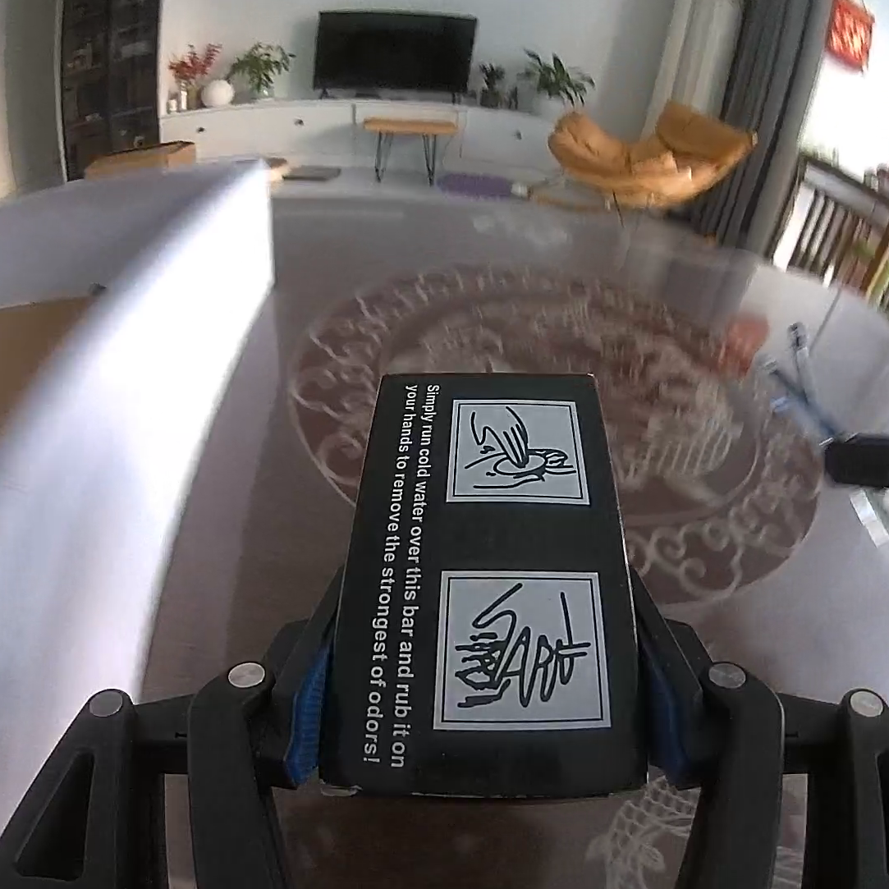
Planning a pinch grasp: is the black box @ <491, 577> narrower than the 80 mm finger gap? yes
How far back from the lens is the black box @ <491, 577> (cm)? Estimated at 9 cm.
